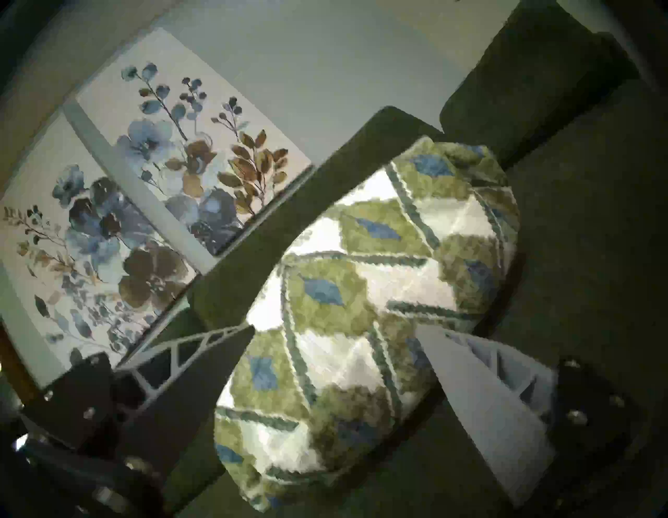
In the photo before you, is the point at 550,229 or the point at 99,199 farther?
the point at 99,199

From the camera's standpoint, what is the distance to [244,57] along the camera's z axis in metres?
1.156

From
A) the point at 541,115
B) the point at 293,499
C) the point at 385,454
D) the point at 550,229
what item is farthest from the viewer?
the point at 541,115

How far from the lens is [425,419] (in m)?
0.235

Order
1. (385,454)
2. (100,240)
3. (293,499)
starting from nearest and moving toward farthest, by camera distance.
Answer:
(293,499) → (385,454) → (100,240)

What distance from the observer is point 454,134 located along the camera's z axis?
67.3 cm

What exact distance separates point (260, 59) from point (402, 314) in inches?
59.76

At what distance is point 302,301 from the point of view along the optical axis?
0.717ft

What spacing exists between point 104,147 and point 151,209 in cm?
42.4

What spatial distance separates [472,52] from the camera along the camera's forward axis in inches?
49.41

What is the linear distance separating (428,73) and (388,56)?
0.842 feet

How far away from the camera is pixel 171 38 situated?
1.049 meters

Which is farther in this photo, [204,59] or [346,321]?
[204,59]

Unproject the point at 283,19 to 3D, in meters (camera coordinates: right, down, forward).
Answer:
(-0.284, -1.371, 1.212)

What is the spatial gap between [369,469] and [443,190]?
28.3 cm

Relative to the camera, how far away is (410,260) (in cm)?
21.4

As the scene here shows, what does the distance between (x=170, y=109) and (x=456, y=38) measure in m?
1.633

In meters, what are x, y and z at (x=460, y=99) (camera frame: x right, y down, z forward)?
(0.343, -0.434, 0.620)

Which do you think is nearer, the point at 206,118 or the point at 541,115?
the point at 541,115

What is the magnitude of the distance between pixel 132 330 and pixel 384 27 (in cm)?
210.3

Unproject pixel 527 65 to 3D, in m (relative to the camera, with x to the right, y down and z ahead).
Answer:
(0.398, -0.401, 0.407)

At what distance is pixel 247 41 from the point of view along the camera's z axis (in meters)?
1.165

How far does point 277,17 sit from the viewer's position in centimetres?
120.6
